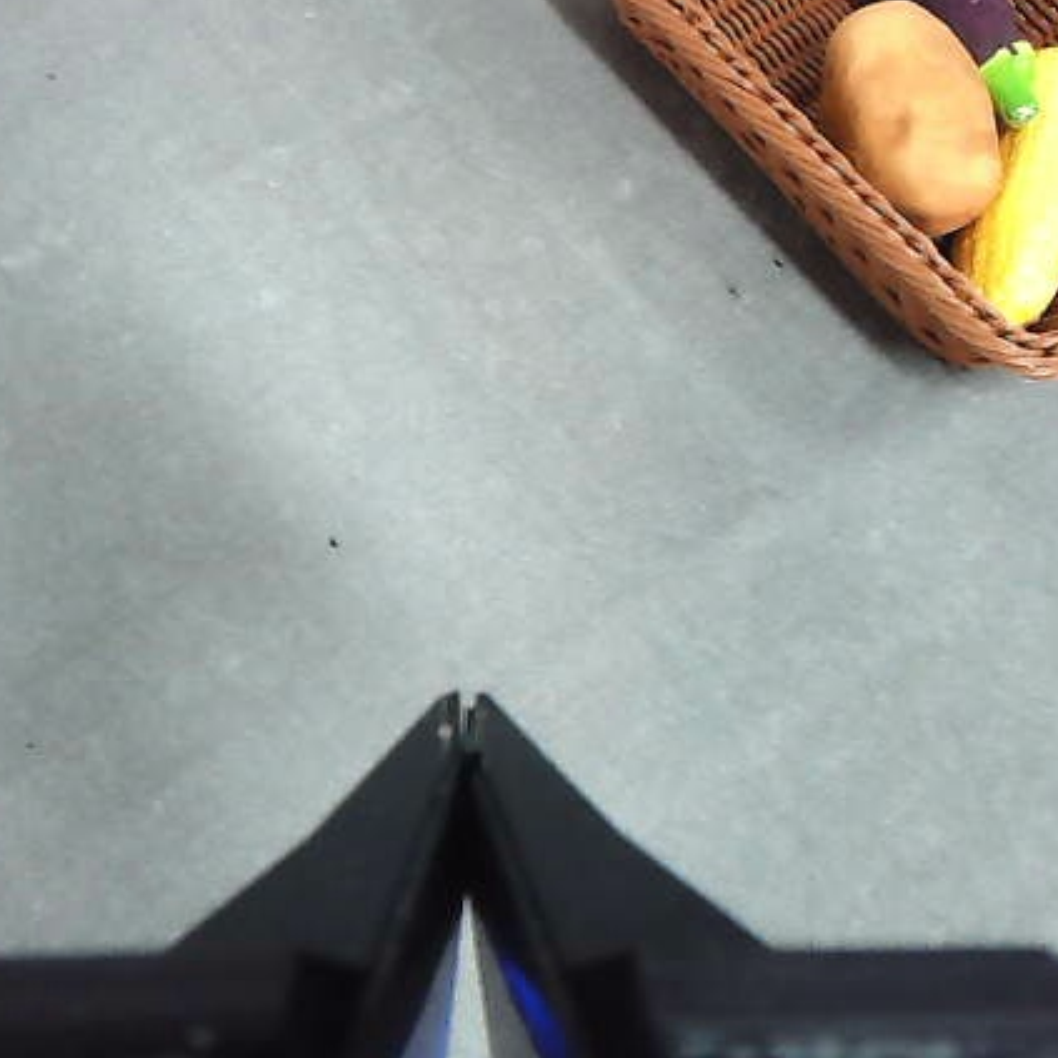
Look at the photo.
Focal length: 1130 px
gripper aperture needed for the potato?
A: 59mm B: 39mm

A: 59mm

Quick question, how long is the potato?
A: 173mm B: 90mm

B: 90mm

